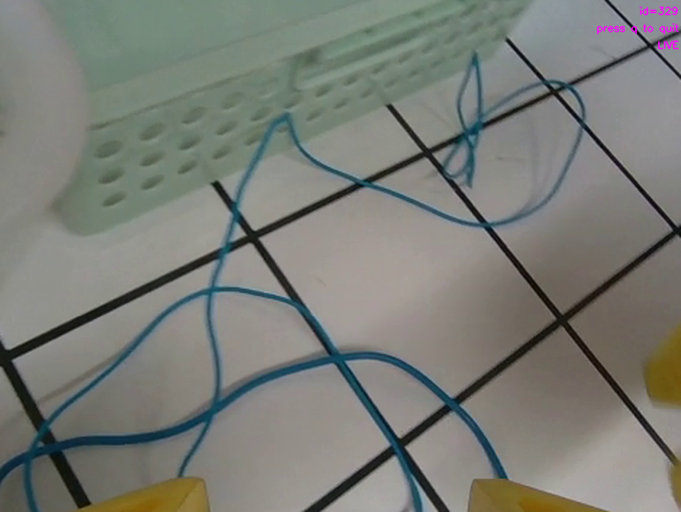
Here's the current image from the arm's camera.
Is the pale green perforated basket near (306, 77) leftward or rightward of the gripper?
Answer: left
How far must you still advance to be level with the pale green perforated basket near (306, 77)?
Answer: ~15.0 cm
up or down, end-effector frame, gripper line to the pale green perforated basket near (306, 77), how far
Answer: up 5.1 cm
